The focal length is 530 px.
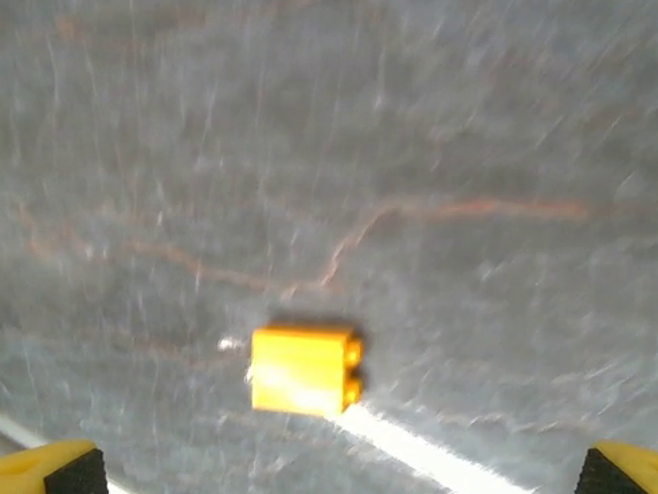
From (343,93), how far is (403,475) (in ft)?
0.520

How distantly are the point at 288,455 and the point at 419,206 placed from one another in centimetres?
12.1

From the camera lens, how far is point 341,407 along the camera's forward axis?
20.2 centimetres

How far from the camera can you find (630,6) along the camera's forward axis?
0.188 m

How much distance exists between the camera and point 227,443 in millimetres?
231

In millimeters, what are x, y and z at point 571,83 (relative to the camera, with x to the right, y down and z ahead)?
(89, -60, 193)

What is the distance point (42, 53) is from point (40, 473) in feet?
0.755

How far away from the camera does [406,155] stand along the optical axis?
0.684 ft

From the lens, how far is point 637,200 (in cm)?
18.9

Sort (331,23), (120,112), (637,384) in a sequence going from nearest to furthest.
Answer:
(637,384), (331,23), (120,112)

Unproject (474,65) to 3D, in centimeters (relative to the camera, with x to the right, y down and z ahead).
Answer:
(5.6, -6.9, 20.1)

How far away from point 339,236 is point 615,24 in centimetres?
12.8

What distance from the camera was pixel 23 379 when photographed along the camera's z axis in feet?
0.843

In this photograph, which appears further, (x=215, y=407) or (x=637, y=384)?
(x=215, y=407)

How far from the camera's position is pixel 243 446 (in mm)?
229

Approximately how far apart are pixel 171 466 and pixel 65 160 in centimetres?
15.0

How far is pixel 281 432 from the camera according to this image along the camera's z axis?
225mm

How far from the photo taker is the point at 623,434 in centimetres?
19.1

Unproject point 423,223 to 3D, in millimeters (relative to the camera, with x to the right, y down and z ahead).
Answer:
(37, -9, 208)

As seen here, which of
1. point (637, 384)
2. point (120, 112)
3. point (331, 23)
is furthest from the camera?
point (120, 112)

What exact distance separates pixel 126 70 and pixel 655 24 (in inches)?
8.37

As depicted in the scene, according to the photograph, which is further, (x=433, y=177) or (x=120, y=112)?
(x=120, y=112)
